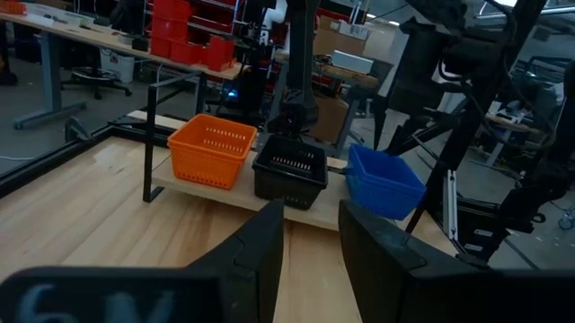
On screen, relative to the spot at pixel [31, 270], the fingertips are higher.
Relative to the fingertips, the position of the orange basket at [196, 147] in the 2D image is higher.
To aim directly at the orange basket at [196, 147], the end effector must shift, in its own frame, down.
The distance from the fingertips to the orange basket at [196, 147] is 13.1 in.
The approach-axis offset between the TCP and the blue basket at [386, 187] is 12.5 in.
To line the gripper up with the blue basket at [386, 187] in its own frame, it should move 5.5 in right and 5.2 in down.
